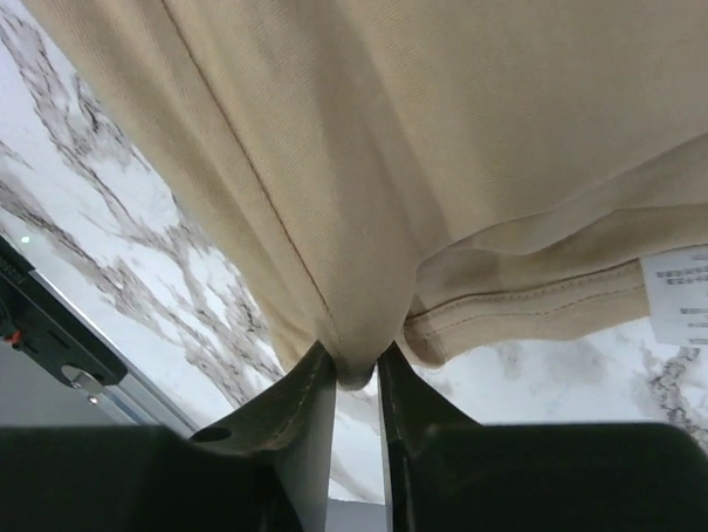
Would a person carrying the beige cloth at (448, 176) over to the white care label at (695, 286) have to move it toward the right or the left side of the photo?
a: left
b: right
b
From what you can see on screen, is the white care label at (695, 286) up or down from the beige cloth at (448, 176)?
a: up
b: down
b
